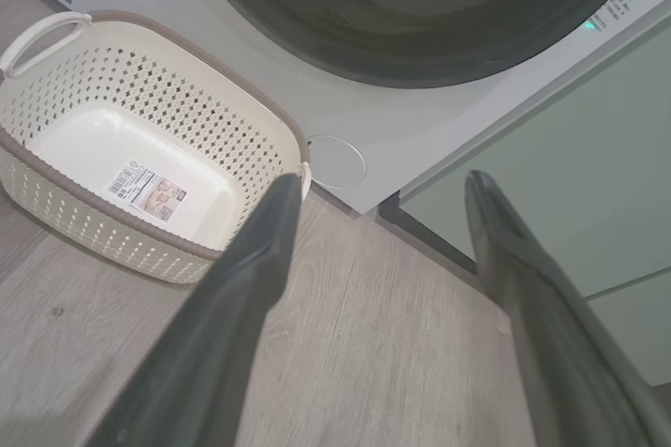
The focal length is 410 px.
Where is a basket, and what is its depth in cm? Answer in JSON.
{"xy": [147, 147], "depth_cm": 57.6}
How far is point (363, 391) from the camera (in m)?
0.606
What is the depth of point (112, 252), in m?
0.438
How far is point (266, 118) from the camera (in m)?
0.571
